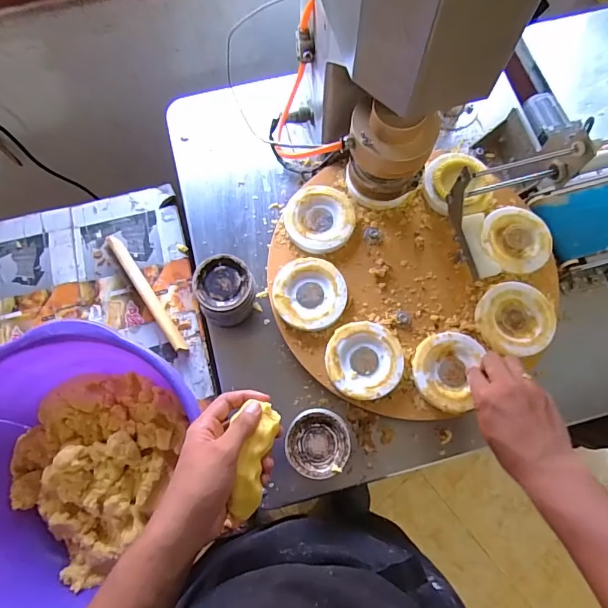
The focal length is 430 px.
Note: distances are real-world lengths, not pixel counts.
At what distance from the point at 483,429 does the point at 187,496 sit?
0.31m

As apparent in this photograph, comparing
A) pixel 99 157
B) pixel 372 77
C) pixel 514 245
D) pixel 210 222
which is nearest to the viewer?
pixel 372 77

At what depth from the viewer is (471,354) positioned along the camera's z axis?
1.816 feet

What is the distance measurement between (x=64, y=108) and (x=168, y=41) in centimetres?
28.6

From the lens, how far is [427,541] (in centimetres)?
126.0

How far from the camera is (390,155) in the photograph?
519mm

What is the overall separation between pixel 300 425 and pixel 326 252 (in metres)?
0.24

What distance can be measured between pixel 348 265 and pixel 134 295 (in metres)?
0.35

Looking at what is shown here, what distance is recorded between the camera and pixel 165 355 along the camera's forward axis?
0.68 m

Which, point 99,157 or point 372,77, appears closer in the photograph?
point 372,77

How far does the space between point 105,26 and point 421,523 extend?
1.44m

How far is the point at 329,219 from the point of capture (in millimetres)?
618

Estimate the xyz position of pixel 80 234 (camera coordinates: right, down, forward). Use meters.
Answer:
(-0.379, -0.118, 0.731)

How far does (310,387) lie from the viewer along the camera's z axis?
610 millimetres

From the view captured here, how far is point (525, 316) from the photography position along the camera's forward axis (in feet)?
1.89

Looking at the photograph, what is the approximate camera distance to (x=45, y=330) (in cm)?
52.5

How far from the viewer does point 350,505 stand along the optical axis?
1.26m

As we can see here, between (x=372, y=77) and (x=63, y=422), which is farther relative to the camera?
(x=63, y=422)

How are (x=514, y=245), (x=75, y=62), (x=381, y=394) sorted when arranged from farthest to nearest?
1. (x=75, y=62)
2. (x=514, y=245)
3. (x=381, y=394)

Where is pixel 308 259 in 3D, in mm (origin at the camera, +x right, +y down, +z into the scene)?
(6, -60, 589)

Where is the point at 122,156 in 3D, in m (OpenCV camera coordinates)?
(-0.449, -0.365, 1.064)

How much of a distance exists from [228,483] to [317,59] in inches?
20.26

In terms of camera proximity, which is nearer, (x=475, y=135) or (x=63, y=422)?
(x=63, y=422)
